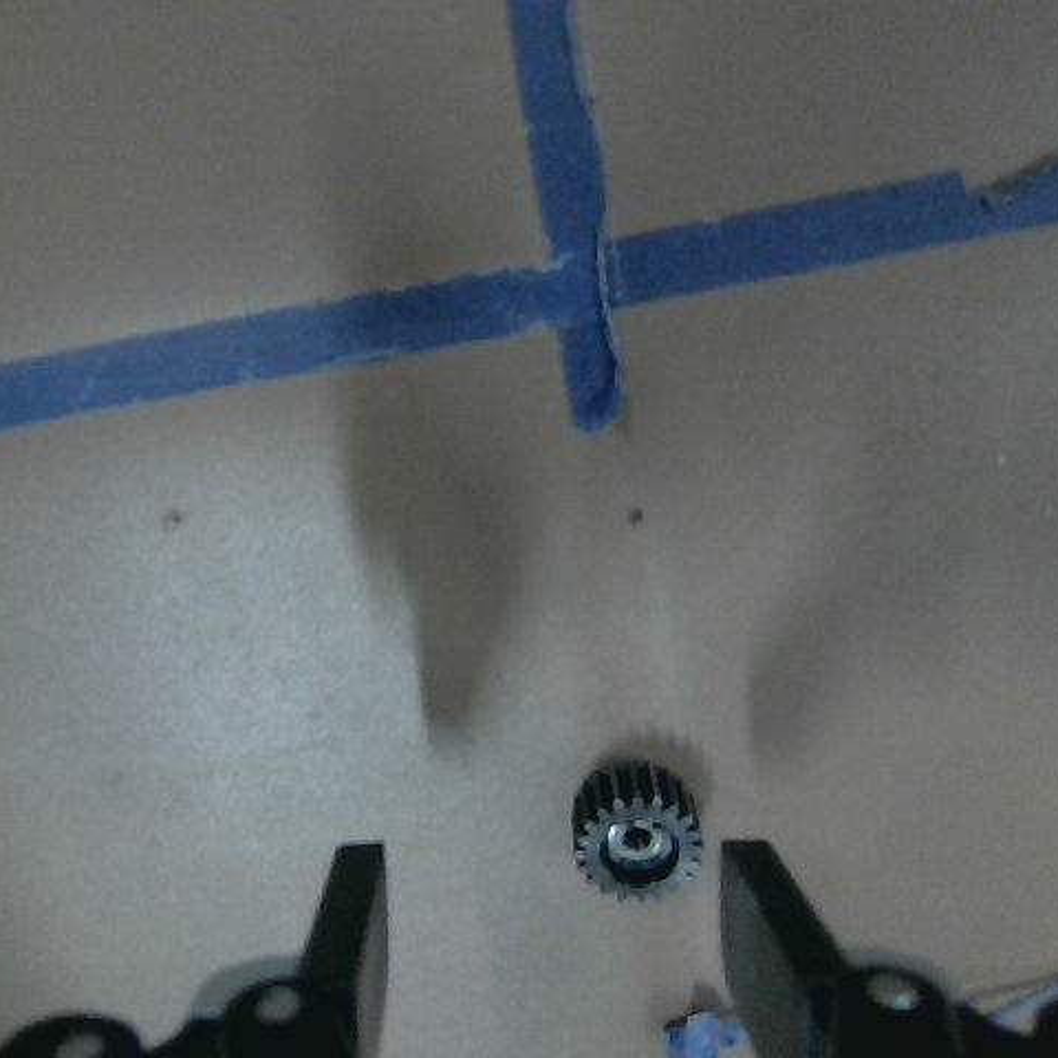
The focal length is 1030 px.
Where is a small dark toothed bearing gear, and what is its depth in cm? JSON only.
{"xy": [635, 814], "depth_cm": 17.3}
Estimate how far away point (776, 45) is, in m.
0.141
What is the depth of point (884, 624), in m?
0.169
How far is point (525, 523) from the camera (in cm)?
16.6
